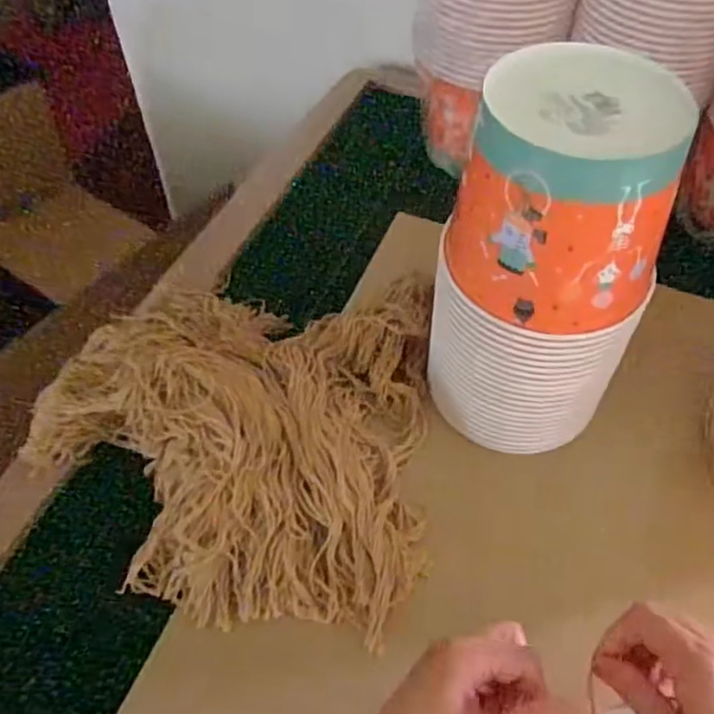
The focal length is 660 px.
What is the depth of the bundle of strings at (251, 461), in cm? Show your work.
Edges: (18, 451), (414, 451)
Physical size ≈ 33.1 cm
Size in the image = 414 - 18 = 396 px
Distance from the camera = focal length * physical size / size in the image = 660 * 33.1 / 396 = 55.2 cm
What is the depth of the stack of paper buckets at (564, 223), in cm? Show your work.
Edges: (608, 46), (500, 453)
Physical size ≈ 31.5 cm
Size in the image = sqrt((608 - 500)^2 + (453 - 46)^2) = 421 px
Distance from the camera = focal length * physical size / size in the image = 660 * 31.5 / 421 = 49.4 cm
